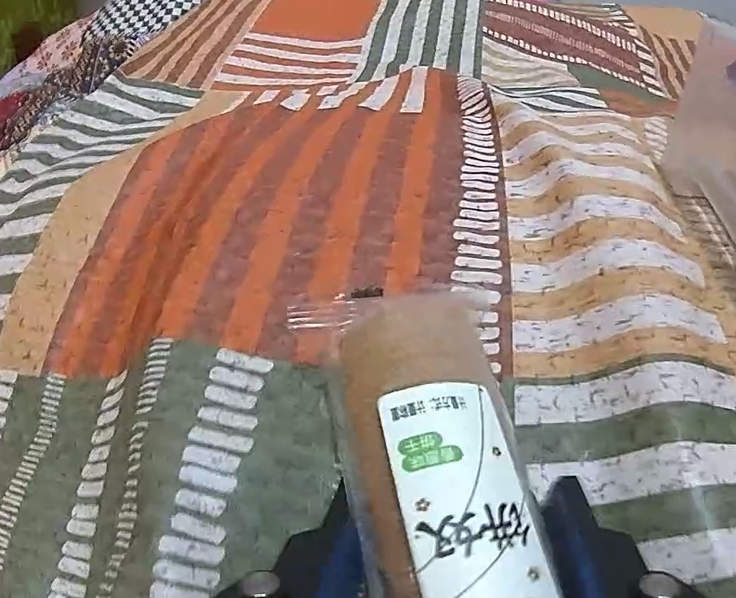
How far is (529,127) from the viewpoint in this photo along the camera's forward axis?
0.693 feet

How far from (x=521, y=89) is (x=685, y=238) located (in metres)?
0.185

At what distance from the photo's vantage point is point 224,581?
10.2 centimetres

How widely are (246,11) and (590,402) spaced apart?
0.495 meters

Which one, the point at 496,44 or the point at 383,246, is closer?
the point at 383,246

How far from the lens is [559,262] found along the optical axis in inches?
6.46

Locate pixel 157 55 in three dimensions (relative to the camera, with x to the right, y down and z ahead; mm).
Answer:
(-206, -230, 402)

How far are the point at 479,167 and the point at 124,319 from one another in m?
0.161

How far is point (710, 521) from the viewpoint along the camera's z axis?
0.091 metres

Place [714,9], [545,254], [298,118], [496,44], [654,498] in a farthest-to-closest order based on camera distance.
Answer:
[714,9]
[496,44]
[298,118]
[545,254]
[654,498]

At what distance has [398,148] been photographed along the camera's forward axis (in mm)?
221

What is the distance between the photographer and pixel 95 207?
0.224 m

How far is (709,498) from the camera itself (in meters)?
0.095

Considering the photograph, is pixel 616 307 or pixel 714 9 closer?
pixel 616 307

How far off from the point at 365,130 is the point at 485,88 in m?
0.077

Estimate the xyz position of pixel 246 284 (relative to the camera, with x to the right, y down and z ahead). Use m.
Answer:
(-0.041, -0.006, 0.165)

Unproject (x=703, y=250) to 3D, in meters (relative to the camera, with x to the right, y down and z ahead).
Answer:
(0.125, -0.022, 0.158)

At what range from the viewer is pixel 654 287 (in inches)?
5.39

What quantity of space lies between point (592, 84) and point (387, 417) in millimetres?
399

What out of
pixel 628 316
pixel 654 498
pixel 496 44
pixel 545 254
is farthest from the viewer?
pixel 496 44

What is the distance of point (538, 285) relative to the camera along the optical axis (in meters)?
0.163

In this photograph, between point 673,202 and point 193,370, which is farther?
point 673,202

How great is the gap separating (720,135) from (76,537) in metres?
0.268
